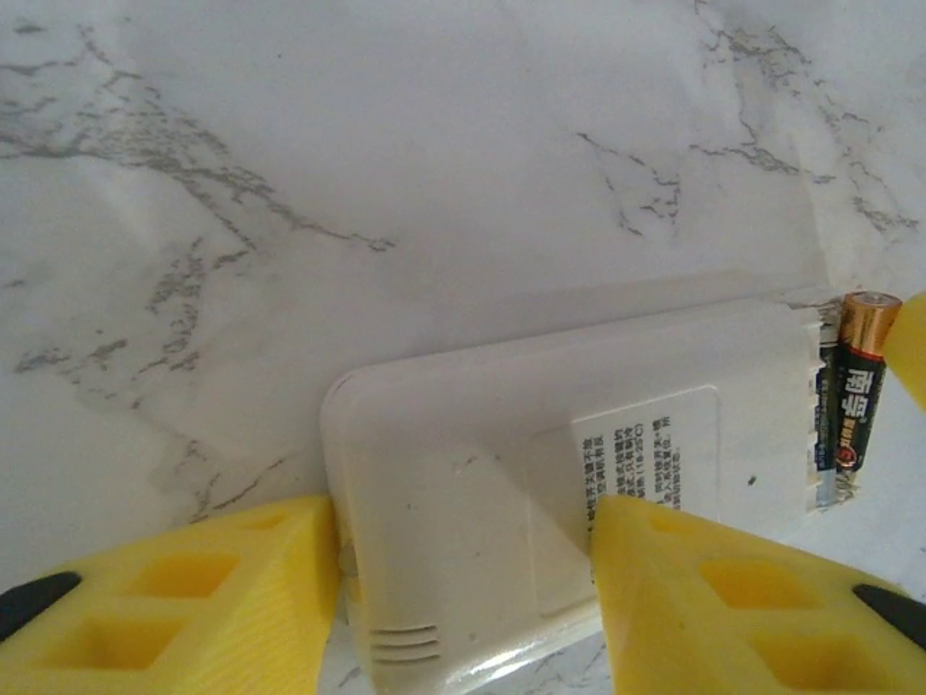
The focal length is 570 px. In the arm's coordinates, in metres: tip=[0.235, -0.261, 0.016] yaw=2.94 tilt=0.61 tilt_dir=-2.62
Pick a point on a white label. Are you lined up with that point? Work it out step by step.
White label: pixel (651, 440)
Spot straight below the gripper: (466, 521)
Gap right in the image: about 0.029 m
Gap up in the image: about 0.013 m
Image right, in the arm's axes = (cos(yaw), sin(yaw)) = (cos(2.94), sin(2.94)) = (-0.980, 0.200)
Image up, in the arm's axes = (-sin(yaw), cos(yaw)) = (-0.200, -0.980)
Move = gap right * image right + gap up * image up = 0.029 * (-0.980, 0.200) + 0.013 * (-0.200, -0.980) = (-0.031, -0.007) m
New position = tip + move = (0.235, -0.261) + (-0.031, -0.007) = (0.204, -0.268) m
Length of the move = sqrt((-0.031)^2 + (-0.007)^2) = 0.032 m
Lined up (within 0.02 m)? 0.032 >= 0.02, so no
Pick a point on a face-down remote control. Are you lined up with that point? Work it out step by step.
Face-down remote control: pixel (478, 464)
Spot straight below the gripper: (466, 521)
Gap right in the image: about -0.004 m
Gap up in the image: about 0.014 m
Image right, in the arm's axes = (cos(yaw), sin(yaw)) = (cos(2.94), sin(2.94)) = (-0.980, 0.200)
Image up, in the arm's axes = (-sin(yaw), cos(yaw)) = (-0.200, -0.980)
Move = gap right * image right + gap up * image up = -0.004 * (-0.980, 0.200) + 0.014 * (-0.200, -0.980) = (0.001, -0.015) m
New position = tip + move = (0.235, -0.261) + (0.001, -0.015) = (0.236, -0.276) m
Length of the move = sqrt(0.001^2 + (-0.015)^2) = 0.015 m
Lined up (within 0.02 m)? 0.015 < 0.02, so yes
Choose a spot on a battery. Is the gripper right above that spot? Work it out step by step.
Battery: pixel (854, 384)
Spot straight below the gripper: (466, 521)
Gap right in the image: about 0.087 m
Gap up in the image: about 0.019 m
Image right, in the arm's axes = (cos(yaw), sin(yaw)) = (cos(2.94), sin(2.94)) = (-0.980, 0.200)
Image up, in the arm's axes = (-sin(yaw), cos(yaw)) = (-0.200, -0.980)
Move = gap right * image right + gap up * image up = 0.087 * (-0.980, 0.200) + 0.019 * (-0.200, -0.980) = (-0.089, -0.001) m
New position = tip + move = (0.235, -0.261) + (-0.089, -0.001) = (0.146, -0.262) m
Length of the move = sqrt((-0.089)^2 + (-0.001)^2) = 0.089 m
Lined up (within 0.02 m)? 0.089 >= 0.02, so no
